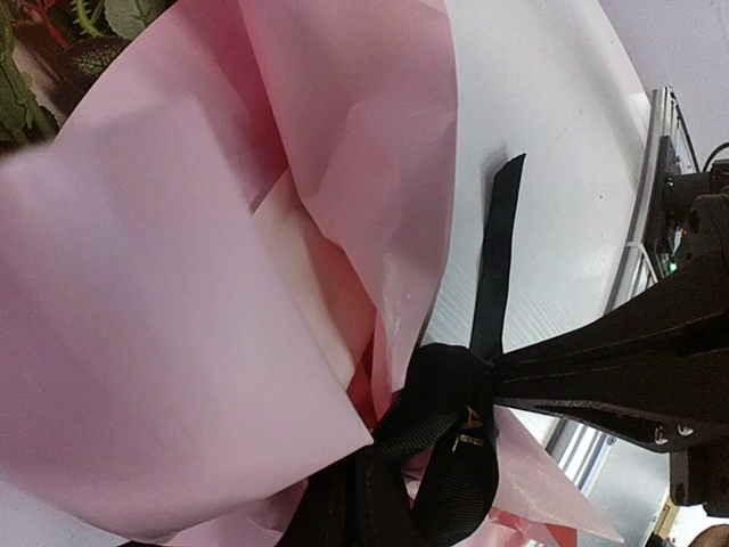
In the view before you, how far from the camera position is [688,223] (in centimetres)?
31.8

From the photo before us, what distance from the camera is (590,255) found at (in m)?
0.273

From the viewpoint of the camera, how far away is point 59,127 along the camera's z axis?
0.096 metres

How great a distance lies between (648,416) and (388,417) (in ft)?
0.234

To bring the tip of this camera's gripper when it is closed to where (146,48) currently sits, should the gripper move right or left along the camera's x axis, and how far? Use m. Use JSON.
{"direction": "left", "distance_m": 0.068}

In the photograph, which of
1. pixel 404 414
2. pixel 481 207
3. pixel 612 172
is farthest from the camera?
pixel 612 172

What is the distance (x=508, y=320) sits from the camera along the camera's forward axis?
0.218 meters

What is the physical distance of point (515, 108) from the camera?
22.6 centimetres

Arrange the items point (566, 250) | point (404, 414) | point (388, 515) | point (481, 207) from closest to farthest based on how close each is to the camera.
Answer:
point (388, 515) → point (404, 414) → point (481, 207) → point (566, 250)

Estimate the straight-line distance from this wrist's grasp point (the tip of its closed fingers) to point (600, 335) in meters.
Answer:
0.076

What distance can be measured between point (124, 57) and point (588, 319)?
0.333 metres

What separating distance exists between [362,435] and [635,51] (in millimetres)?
565

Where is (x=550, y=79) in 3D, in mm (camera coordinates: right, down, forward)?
(153, -146, 253)

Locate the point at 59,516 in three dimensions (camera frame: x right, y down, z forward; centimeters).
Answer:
(-11.8, 10.0, 10.0)

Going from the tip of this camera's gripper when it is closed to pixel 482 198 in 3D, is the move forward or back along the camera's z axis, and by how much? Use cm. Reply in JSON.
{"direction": "forward", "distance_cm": 11.3}

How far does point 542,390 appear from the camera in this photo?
9.8 centimetres

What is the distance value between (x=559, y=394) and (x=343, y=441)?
0.199ft

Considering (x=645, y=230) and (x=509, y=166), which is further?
(x=645, y=230)

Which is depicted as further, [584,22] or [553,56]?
[584,22]

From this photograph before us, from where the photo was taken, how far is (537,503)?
0.106 meters

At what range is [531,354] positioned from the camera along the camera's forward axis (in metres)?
0.106

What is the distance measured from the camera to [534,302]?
231 millimetres

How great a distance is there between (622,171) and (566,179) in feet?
0.417

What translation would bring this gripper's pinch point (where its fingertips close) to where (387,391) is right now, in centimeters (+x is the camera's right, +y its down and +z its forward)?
(0.9, -1.6, 1.3)

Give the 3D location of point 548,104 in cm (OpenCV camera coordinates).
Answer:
(14.4, -12.1, 24.8)

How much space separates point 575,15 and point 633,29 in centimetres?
15.5

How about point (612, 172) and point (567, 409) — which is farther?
point (612, 172)
